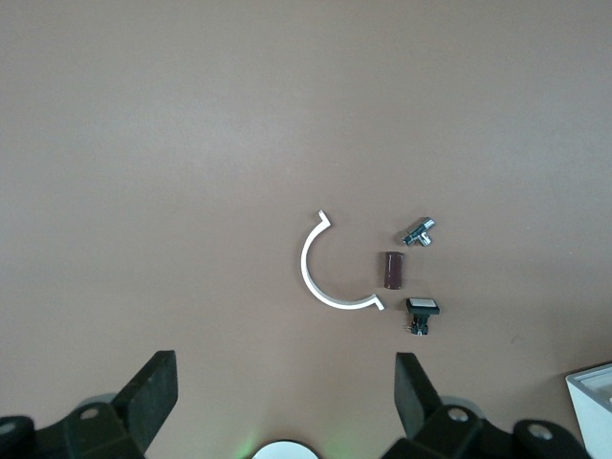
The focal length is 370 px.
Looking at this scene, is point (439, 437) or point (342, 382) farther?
point (342, 382)

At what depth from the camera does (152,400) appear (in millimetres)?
129

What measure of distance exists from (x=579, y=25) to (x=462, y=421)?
0.725 meters

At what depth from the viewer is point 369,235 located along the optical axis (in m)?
0.643

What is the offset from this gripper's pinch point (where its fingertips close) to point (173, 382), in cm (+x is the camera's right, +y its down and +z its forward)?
(-4.6, 0.0, -1.2)

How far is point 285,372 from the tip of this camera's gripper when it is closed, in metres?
0.556

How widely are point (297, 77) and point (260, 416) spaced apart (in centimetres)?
61.6

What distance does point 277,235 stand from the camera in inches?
25.67

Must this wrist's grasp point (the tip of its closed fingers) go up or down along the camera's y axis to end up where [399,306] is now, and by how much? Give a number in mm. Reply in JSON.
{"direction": "down", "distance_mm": 67}

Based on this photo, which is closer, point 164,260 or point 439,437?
point 439,437

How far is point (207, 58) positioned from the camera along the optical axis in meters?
0.619

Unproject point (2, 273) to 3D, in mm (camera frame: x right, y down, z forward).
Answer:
(-574, 74, 688)

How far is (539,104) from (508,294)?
32.1 cm

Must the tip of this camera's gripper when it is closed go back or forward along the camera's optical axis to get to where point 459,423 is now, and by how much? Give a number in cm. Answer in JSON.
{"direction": "back", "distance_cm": 6.3}

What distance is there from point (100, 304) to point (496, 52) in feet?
2.683

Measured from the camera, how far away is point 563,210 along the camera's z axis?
621mm

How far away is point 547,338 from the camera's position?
65.1 centimetres

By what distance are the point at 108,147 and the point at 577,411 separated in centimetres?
94.1

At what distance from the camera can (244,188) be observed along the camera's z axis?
644 mm

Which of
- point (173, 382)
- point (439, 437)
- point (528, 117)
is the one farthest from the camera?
point (528, 117)

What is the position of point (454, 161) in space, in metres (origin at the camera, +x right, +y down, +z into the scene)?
(0.244, -0.122, 0.619)

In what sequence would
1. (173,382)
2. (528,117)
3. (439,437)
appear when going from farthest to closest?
(528,117), (173,382), (439,437)

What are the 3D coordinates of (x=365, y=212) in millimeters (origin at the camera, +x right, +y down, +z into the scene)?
(97, -36, 639)

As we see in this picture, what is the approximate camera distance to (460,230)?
2.080 feet

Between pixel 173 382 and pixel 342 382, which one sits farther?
pixel 342 382

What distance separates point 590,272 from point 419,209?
315 mm

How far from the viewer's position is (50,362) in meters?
0.707
